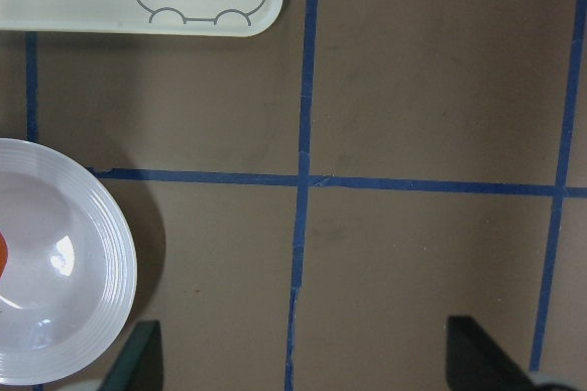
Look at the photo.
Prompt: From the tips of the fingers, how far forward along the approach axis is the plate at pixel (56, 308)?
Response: about 26.5 centimetres

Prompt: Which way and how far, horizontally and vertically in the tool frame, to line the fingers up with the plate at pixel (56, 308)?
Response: left 20.8 centimetres; down 11.1 centimetres

